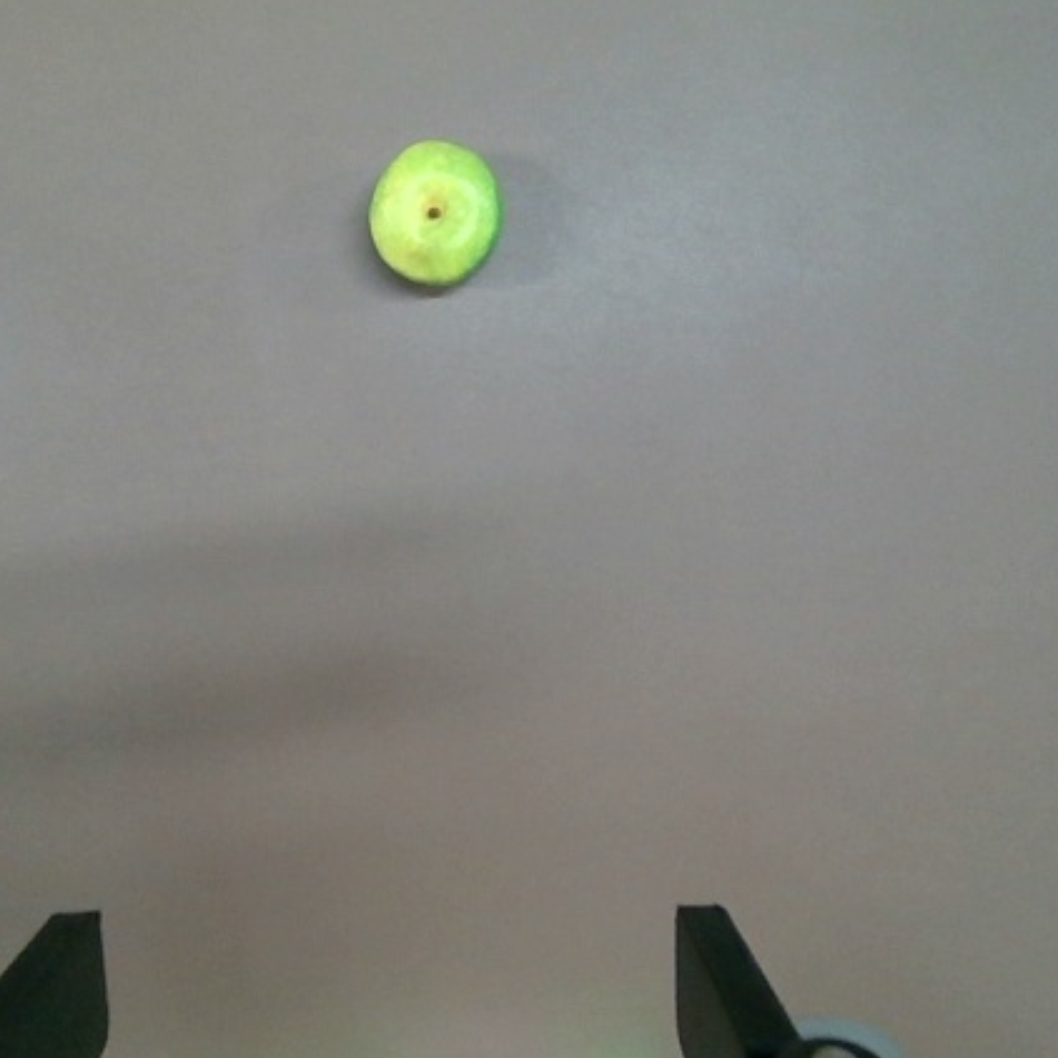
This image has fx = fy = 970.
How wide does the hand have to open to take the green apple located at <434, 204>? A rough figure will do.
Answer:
3 in
